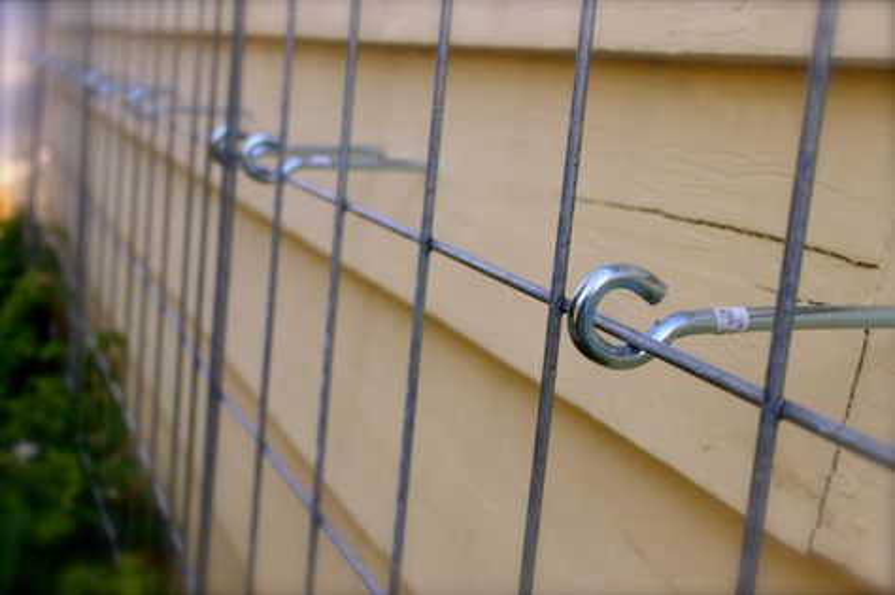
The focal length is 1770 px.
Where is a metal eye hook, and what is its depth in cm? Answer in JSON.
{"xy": [591, 301], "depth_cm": 64.9}
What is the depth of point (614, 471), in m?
0.852
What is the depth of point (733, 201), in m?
0.755
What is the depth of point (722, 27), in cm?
75.5
